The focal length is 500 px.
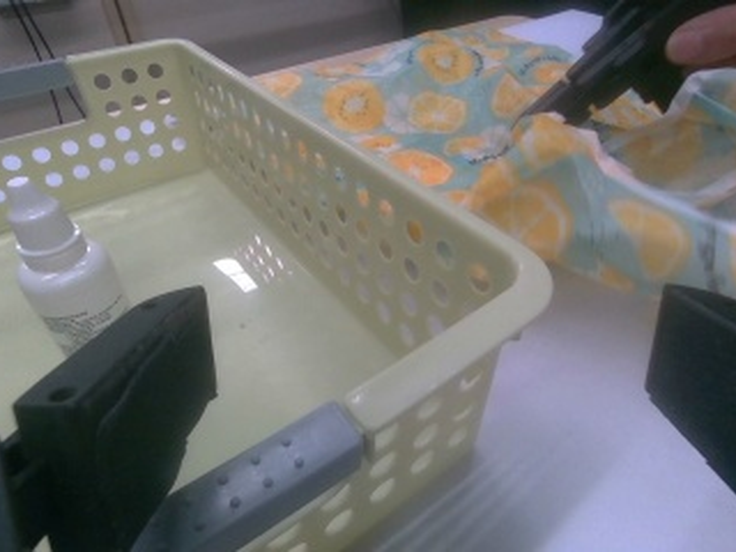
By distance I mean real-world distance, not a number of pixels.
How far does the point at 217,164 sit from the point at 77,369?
278mm

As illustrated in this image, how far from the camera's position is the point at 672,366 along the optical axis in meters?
0.087

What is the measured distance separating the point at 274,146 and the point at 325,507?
166 millimetres

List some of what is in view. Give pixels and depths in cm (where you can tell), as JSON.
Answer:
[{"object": "basket", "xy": [353, 196], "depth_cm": 19.3}, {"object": "small white bottle", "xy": [63, 274], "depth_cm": 17.7}, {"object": "bag", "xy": [608, 196]}]

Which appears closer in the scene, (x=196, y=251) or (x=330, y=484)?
(x=330, y=484)

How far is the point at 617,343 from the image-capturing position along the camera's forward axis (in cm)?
21.5

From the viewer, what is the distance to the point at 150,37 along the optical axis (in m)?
1.369

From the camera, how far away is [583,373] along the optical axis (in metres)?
0.205

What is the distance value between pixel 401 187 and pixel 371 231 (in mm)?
30

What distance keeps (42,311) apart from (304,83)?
269mm

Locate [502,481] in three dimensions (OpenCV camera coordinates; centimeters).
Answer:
(4.7, 7.2, 17.3)

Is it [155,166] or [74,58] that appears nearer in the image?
[74,58]

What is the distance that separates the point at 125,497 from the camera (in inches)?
2.49

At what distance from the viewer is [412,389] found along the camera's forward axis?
102 millimetres

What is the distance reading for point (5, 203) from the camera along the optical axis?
289mm

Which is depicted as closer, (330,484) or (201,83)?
(330,484)

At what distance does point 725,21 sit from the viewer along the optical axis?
23.2 centimetres

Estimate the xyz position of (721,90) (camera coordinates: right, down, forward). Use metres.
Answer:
(0.173, -0.091, 0.238)
